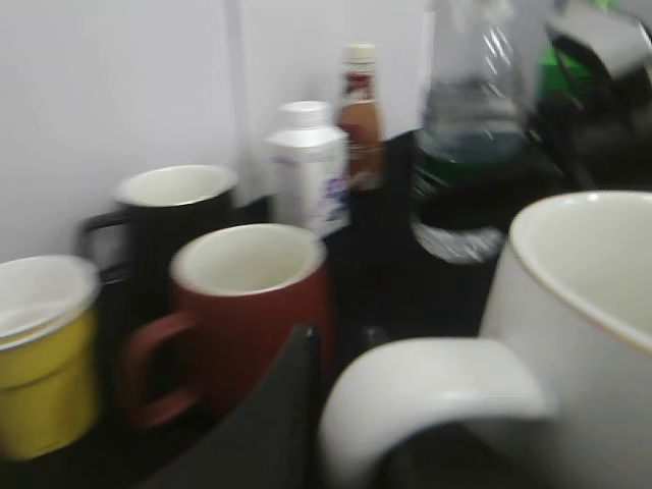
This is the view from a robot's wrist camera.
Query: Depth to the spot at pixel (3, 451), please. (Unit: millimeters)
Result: 292
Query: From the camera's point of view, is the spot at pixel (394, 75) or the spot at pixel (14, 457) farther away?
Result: spot at pixel (394, 75)
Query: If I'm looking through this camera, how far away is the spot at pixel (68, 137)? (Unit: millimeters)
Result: 426
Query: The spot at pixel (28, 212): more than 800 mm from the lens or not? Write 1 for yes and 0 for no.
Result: 0
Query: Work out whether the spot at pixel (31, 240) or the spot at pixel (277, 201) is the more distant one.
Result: spot at pixel (277, 201)
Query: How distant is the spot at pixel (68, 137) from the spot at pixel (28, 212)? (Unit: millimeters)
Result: 71
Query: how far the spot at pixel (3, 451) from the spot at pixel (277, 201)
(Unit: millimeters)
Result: 322
